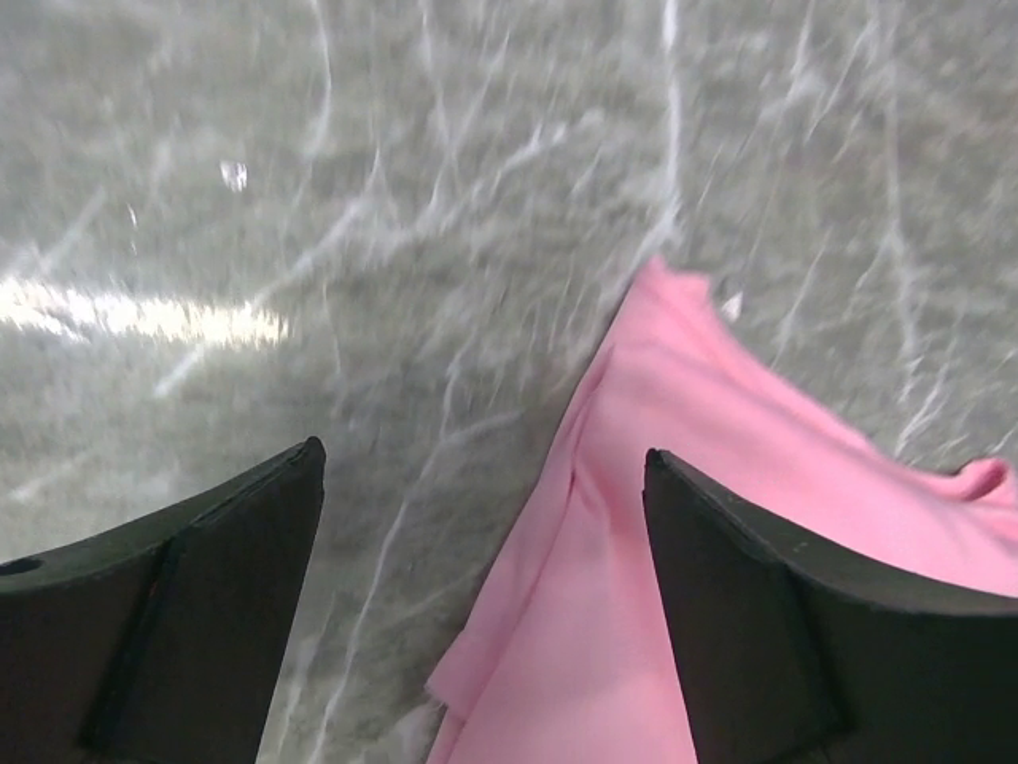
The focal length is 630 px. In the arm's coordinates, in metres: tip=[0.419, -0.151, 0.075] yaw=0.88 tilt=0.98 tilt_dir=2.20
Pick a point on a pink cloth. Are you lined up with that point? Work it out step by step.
Pink cloth: pixel (557, 675)
Going straight down, the gripper lands at: (430, 448)
Gap right in the picture ~ 0.045 m
Gap up in the picture ~ -0.076 m
Picture right, in the arm's axes = (cos(yaw), sin(yaw)) = (cos(0.88), sin(0.88)) = (0.637, 0.771)
Picture up, in the arm's axes = (-sin(yaw), cos(yaw)) = (-0.771, 0.637)
Move = gap right * picture right + gap up * picture up = 0.045 * (0.637, 0.771) + (-0.076) * (-0.771, 0.637) = (0.087, -0.014) m
Goal = tip + move = (0.419, -0.151) + (0.087, -0.014) = (0.506, -0.165) m
Length of the move = sqrt(0.087**2 + (-0.014)**2) = 0.088 m
Lined up (within 0.02 m)? 0.088 >= 0.02, so no
